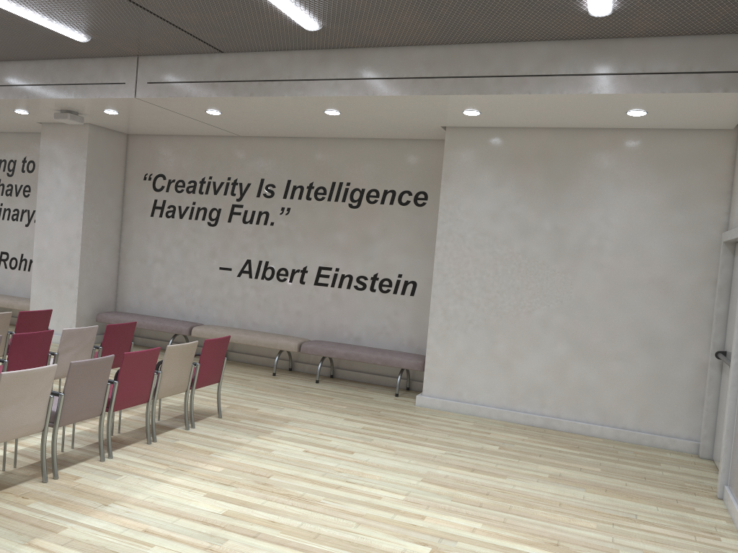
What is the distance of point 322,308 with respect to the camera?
9.49 metres

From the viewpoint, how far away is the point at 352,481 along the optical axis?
17.2 feet

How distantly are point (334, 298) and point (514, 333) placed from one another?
289 cm

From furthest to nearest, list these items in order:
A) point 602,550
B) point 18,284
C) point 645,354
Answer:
point 18,284
point 645,354
point 602,550

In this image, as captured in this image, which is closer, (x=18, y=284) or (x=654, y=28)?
(x=654, y=28)

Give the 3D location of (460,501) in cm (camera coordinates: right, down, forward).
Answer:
(71, 176, 500)

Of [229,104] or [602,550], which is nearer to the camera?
[602,550]

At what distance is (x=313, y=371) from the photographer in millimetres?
9495

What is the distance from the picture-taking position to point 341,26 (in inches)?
239

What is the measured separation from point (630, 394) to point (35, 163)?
1051 centimetres

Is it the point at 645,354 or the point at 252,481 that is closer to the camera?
the point at 252,481

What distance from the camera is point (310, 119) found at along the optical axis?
26.8 feet

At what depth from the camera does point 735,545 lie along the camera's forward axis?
4607mm

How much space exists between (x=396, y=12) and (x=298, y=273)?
15.7ft

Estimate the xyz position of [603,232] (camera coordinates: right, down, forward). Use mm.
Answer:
(2672, -503, 7279)

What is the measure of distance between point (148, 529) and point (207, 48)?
17.1 ft

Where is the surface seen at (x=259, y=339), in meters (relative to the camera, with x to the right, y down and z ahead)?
(-1.59, 0.90, 9.24)

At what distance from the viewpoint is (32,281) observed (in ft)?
34.2

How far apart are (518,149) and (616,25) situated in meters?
2.25

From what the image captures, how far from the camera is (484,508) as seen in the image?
4894 mm

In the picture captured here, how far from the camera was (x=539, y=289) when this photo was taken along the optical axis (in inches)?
297

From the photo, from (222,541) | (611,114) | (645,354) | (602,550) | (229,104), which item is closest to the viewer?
(222,541)

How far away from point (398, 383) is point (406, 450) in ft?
7.52
